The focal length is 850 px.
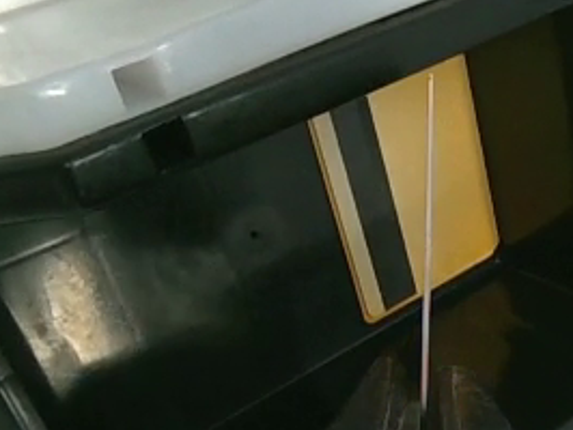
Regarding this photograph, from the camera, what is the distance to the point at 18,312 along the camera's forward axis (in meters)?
0.212

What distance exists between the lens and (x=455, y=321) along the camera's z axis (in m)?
0.257

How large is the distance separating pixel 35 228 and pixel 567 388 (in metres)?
0.139

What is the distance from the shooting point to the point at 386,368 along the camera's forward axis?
130mm

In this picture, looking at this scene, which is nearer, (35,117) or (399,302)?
(35,117)

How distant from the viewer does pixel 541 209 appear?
249 millimetres

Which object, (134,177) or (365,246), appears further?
(365,246)

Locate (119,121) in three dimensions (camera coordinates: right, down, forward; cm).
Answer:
(-2.5, -1.4, 13.7)

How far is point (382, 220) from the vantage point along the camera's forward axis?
0.824 ft

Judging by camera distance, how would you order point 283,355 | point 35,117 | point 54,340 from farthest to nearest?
point 283,355 → point 54,340 → point 35,117

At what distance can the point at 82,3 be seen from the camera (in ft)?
0.604

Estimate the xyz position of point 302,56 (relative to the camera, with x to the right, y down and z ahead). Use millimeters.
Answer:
(3, -26, 145)

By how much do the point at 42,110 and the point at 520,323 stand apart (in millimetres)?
163

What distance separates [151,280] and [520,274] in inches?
4.67

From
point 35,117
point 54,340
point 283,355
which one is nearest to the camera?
point 35,117

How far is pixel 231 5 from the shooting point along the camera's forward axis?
0.467 feet

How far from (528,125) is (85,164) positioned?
5.79 inches

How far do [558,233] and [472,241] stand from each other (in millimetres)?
31

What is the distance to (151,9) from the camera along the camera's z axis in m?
0.157

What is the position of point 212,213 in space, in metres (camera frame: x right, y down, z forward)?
(-0.018, 0.000, 0.227)

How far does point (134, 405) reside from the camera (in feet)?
0.755

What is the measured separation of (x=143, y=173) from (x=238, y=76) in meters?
0.022

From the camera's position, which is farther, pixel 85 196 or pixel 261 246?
pixel 261 246
